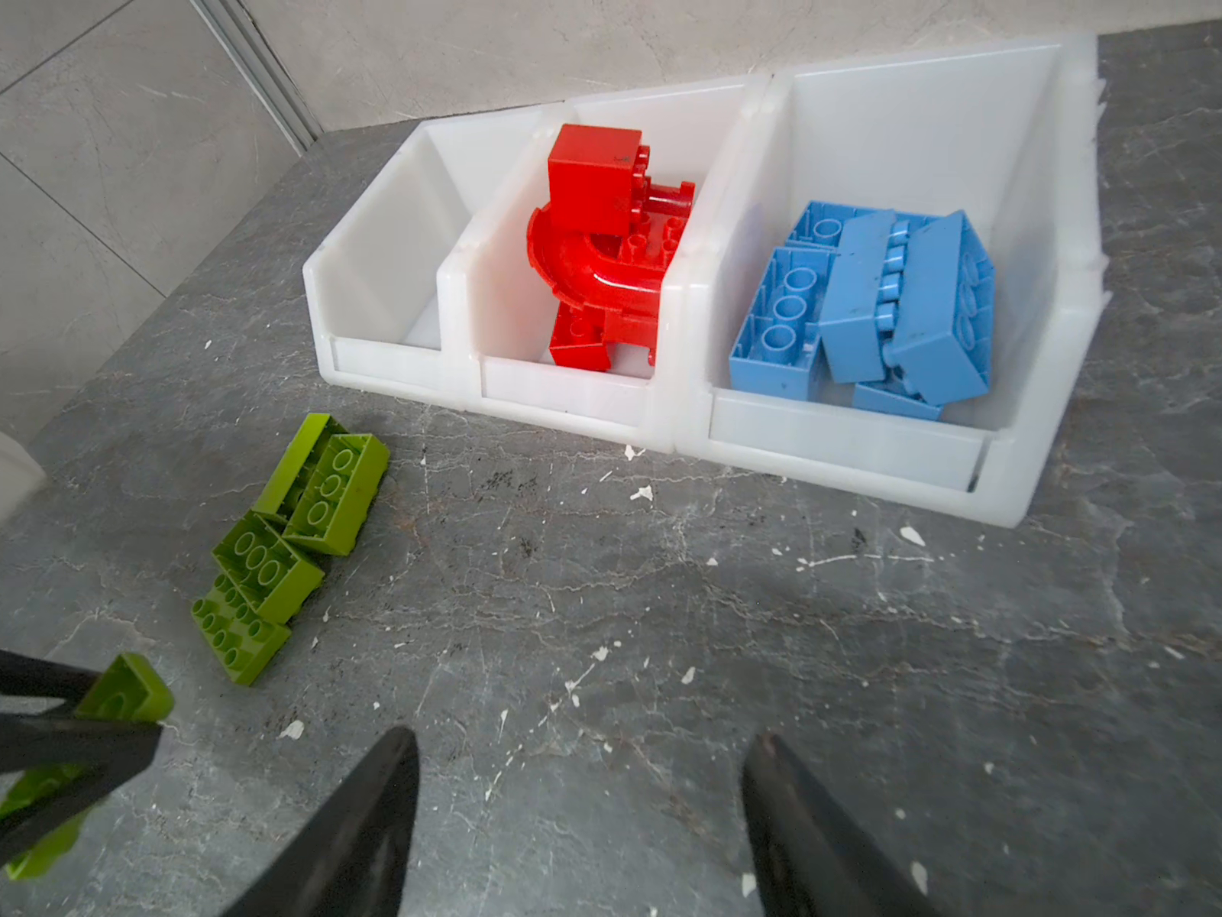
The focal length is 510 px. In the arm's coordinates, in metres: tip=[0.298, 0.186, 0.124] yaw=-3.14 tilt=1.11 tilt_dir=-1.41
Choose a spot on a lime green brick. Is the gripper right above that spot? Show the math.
Lime green brick: at (244, 638)
Spot straight below the gripper: (677, 797)
Gap right in the picture ≈ -0.220 m
Gap up in the picture ≈ 0.071 m
Picture right, in the arm's axes = (cos(yaw), sin(yaw)) = (cos(-3.14), sin(-3.14)) = (-1.000, -0.002)
Picture up, in the arm's axes = (-sin(yaw), cos(yaw)) = (0.002, -1.000)
Move = gap right × picture right + gap up × picture up = -0.220 × (-1.000, -0.002) + 0.071 × (0.002, -1.000) = (0.220, -0.071) m
Target = tip + move = (0.298, 0.186) + (0.220, -0.071) = (0.518, 0.115) m
Distance to move = √(0.220² + (-0.071)²) = 0.231 m
Lined up (within 0.02 m)? 0.231 ≥ 0.02, so no
